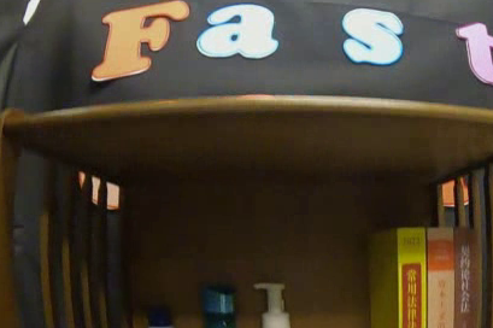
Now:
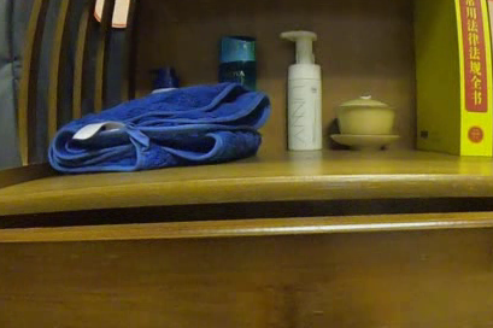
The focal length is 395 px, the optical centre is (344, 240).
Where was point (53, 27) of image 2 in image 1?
[61, 285]
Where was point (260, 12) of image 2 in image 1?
[235, 255]
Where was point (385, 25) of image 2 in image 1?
[344, 262]
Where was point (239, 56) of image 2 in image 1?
[219, 308]
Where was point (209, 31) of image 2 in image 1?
[192, 275]
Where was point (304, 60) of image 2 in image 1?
[275, 310]
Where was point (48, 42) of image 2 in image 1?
[60, 308]
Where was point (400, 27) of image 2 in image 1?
[357, 263]
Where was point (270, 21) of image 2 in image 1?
[244, 261]
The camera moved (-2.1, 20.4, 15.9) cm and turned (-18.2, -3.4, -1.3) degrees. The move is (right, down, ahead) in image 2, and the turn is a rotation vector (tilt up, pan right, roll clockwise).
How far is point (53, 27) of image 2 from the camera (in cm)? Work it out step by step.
Match in image 1: (61, 285)
Lens distortion: too large to triangulate
Depth by eye ≈ 28.0 cm
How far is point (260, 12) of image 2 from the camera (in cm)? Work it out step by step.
Match in image 1: (235, 255)
Lens distortion: too large to triangulate
Depth by eye ≈ 49.4 cm
